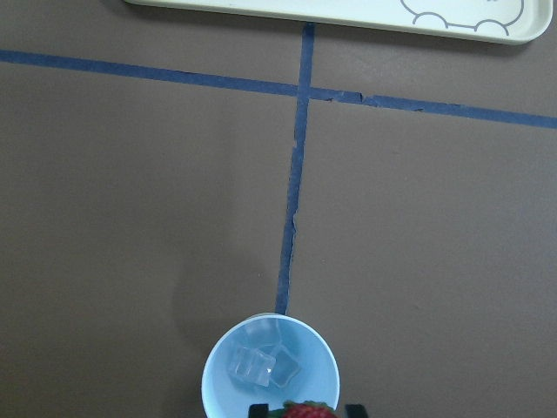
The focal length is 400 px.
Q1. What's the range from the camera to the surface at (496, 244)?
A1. approx. 329 mm

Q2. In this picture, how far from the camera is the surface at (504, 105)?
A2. approx. 341 mm

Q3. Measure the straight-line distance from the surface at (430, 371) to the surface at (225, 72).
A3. approx. 287 mm

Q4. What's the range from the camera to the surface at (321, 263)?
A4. approx. 318 mm

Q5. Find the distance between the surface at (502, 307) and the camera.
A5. approx. 323 mm

